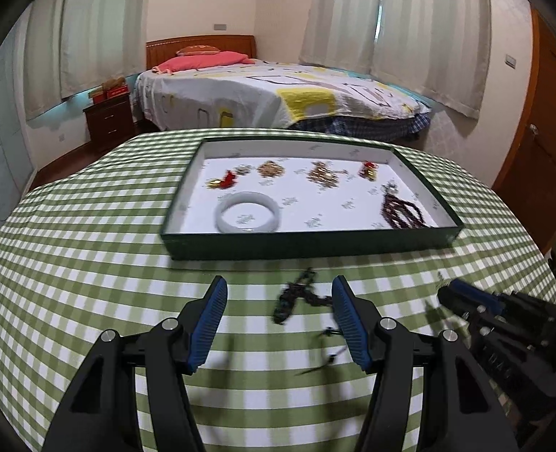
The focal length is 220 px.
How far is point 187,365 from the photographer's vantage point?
0.061 m

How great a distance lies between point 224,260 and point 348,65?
196.7 cm

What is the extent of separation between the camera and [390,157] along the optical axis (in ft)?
1.165

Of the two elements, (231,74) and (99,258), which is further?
(231,74)

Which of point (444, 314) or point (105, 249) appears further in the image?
point (105, 249)

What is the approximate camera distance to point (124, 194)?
260 millimetres

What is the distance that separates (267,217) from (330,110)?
0.517 meters

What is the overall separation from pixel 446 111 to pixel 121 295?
1903mm

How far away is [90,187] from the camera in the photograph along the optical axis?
10.63 inches

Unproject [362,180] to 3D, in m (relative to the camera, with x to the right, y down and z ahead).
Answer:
(0.126, -0.067, 0.311)

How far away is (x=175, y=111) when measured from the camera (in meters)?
0.962

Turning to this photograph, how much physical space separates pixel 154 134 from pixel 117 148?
10.6cm

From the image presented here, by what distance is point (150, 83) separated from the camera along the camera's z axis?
1.229 m

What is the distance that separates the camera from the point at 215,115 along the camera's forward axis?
692mm

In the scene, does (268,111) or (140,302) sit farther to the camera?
(268,111)

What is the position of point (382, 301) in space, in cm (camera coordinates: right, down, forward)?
(9.1, 6.6, 17.1)

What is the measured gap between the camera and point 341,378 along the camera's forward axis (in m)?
0.124

